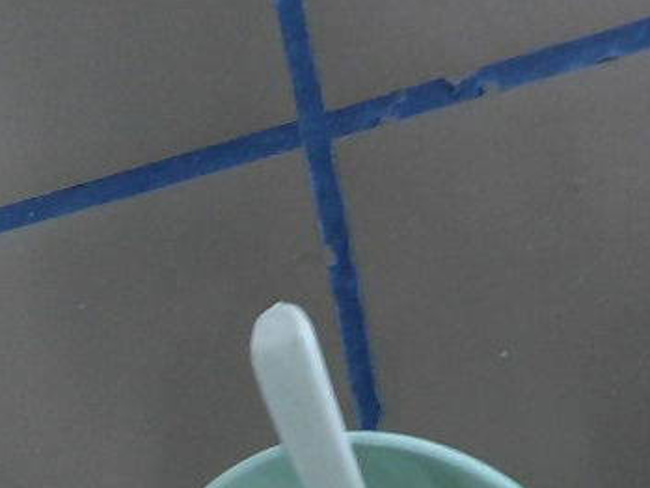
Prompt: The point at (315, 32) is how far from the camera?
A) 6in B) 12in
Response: B

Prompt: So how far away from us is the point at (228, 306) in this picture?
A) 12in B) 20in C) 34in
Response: A

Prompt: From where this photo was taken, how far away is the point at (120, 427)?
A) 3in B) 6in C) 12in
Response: C

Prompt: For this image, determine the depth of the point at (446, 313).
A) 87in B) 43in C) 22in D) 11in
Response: D

